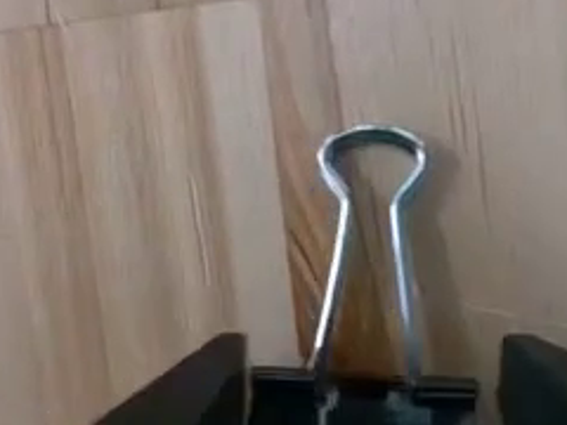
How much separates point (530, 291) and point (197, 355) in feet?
0.177

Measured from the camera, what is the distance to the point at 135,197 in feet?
0.404

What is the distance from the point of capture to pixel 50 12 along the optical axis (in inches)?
4.93

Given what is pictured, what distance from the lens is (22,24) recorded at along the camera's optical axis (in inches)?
4.94

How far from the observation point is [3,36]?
0.126 meters

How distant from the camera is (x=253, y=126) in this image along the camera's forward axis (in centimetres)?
12.2

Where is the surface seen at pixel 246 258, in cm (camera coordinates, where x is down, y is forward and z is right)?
(0.7, 12.1, -0.6)

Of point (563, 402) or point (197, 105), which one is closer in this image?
point (563, 402)

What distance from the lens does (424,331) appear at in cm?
11.9

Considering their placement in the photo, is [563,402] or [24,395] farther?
[24,395]

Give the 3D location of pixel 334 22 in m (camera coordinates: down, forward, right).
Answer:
(-0.030, 0.121, 0.008)

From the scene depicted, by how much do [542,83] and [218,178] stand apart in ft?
0.173

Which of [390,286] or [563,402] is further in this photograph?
[390,286]

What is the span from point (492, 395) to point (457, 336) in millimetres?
11

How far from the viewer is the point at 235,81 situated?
122 mm

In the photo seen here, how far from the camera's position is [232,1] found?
0.402ft

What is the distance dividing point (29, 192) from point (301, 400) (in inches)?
2.16

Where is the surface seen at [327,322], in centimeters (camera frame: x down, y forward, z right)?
(1.7, 11.9, 0.7)

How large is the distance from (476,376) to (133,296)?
0.183 ft

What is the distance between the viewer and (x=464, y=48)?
11.9cm
